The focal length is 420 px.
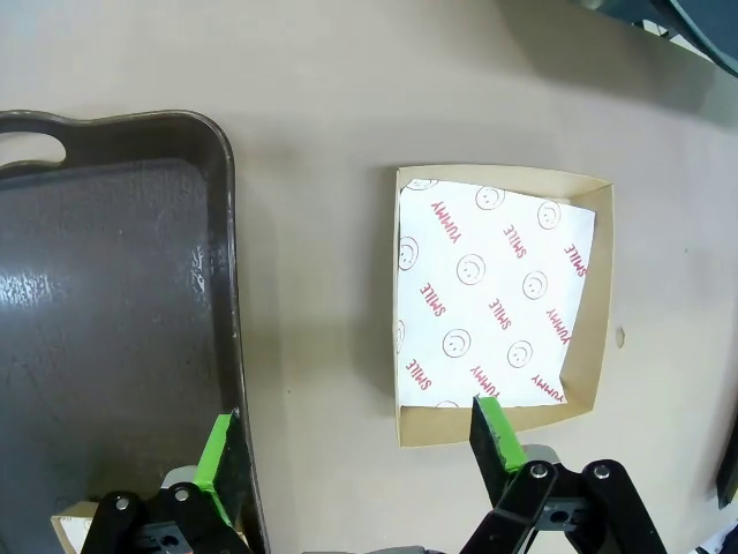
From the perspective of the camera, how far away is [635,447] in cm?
28.4

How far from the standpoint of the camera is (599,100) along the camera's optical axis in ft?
0.762

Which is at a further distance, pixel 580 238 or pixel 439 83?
pixel 580 238

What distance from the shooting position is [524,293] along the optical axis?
9.45 inches

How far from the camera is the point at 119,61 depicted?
0.182 metres

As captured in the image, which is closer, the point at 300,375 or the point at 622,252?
the point at 300,375

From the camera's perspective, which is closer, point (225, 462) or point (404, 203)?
point (225, 462)

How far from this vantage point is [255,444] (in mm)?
227

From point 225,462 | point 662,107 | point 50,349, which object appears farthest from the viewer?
point 662,107

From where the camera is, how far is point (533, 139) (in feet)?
0.748

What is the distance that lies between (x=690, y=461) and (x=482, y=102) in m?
0.402

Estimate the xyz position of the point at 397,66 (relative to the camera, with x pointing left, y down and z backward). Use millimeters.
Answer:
(-16, -119, -209)

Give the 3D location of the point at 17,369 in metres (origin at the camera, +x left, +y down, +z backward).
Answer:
(0.219, 0.055, -0.190)

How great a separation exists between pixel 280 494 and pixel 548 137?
0.276 meters

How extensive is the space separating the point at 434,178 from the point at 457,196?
0.069 feet

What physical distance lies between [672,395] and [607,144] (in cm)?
22.1

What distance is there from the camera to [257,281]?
214 millimetres

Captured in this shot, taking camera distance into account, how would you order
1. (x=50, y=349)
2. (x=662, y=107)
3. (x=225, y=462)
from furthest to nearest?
(x=662, y=107) > (x=50, y=349) > (x=225, y=462)

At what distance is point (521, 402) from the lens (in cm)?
25.0

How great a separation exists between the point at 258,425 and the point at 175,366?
0.058m

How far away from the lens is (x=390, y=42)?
0.206m

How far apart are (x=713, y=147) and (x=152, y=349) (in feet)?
1.461

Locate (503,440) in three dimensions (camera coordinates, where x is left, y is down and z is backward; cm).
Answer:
(-4.0, 4.7, -11.4)
